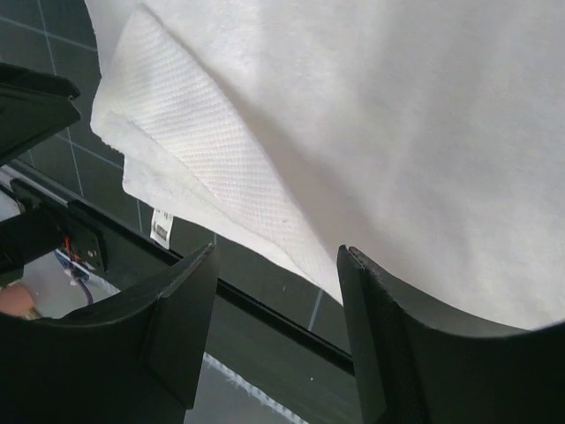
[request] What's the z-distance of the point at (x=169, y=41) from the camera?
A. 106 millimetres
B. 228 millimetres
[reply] B
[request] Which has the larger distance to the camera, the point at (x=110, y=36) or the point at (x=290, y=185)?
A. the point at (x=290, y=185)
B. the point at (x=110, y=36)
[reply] B
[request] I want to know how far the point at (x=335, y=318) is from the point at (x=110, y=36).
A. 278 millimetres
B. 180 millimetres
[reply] A
